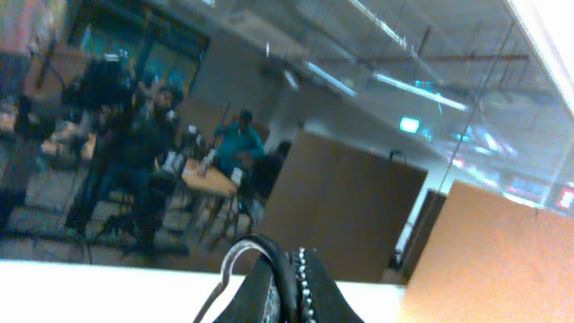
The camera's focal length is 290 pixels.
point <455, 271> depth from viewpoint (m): 0.790
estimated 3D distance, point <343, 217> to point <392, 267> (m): 0.228
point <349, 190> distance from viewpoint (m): 1.051
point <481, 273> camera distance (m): 0.743
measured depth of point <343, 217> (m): 1.041
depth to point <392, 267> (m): 0.975
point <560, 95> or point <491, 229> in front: point <491, 229>
